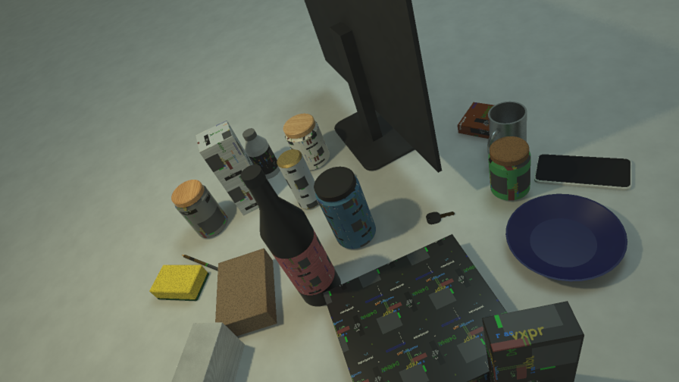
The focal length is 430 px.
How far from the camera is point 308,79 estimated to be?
131.9 cm

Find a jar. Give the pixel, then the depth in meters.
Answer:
[345,207], 0.742 meters

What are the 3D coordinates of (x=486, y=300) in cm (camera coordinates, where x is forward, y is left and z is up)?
(64.6, -21.8, -16.3)

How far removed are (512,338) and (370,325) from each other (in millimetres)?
267

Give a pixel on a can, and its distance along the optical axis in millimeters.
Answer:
(298, 177), 869 millimeters

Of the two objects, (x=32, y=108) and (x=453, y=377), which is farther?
(x=32, y=108)

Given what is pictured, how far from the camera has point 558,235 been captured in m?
0.721

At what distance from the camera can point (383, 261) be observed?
31.19 inches

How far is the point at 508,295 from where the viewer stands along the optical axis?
0.681 metres

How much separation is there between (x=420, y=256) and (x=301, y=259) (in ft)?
0.665

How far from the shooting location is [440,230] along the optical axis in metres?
0.802

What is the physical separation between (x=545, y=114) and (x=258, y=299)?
0.697 meters

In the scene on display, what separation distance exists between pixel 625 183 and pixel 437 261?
35.4 centimetres

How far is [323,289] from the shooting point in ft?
2.417

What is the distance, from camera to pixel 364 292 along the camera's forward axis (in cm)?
71.5

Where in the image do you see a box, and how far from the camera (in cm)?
(246, 292), 77.8 cm

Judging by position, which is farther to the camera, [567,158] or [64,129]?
[64,129]

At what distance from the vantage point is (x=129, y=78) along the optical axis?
1.742 meters

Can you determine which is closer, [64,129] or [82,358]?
[82,358]

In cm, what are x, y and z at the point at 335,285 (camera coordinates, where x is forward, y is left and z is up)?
(75.8, 0.7, -16.4)
